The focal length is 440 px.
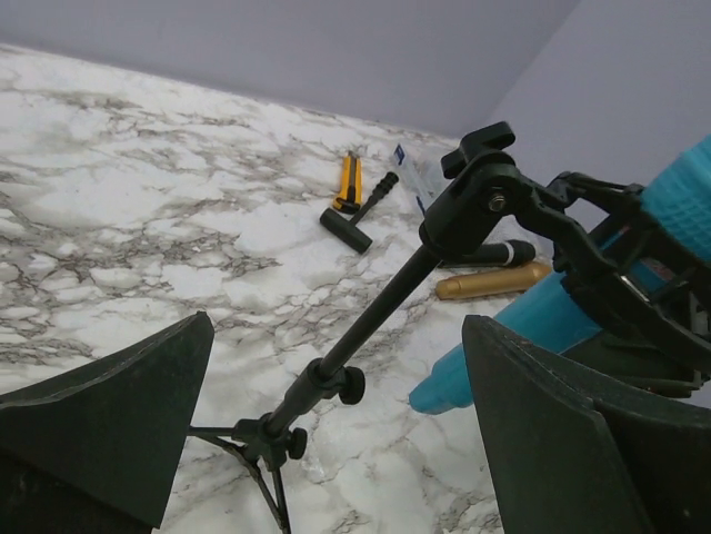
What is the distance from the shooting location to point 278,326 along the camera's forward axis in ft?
1.430

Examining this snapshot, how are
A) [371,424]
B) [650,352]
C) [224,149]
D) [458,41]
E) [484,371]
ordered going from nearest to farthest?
[484,371]
[650,352]
[371,424]
[224,149]
[458,41]

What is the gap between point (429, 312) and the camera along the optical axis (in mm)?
554

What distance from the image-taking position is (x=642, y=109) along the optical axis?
2.332 ft

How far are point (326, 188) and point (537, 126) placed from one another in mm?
502

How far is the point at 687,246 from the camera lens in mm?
161

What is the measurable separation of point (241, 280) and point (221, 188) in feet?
0.446

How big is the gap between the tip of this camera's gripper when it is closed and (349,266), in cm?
38.9

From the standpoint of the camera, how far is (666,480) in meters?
0.057

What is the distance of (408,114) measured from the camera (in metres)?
0.850

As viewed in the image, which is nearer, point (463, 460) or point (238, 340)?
point (238, 340)

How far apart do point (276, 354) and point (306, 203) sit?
234mm

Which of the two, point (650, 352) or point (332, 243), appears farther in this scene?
point (332, 243)

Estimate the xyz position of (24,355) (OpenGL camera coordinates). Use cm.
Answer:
(-24.6, -6.1, -31.7)

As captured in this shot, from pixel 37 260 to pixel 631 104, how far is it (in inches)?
33.85

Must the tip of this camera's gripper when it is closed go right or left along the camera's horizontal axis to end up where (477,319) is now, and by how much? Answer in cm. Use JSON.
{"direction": "right", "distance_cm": 4.4}

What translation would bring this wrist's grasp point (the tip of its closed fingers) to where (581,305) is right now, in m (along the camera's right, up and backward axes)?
(0.099, 0.005, -0.031)

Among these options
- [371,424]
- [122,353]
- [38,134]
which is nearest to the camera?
[122,353]

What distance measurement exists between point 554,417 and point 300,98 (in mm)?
730

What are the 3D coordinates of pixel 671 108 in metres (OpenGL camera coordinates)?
(0.495, 0.259, -0.680)

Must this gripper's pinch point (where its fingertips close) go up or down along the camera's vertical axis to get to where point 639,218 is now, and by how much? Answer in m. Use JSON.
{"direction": "up", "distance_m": 0.040}

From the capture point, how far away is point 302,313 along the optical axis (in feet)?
1.507

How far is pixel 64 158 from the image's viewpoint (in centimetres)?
44.1

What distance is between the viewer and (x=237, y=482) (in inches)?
12.99

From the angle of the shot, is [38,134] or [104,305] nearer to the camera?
[104,305]

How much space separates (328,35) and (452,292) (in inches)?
16.91

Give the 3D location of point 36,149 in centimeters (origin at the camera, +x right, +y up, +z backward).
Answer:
(-32.3, 12.3, -43.1)
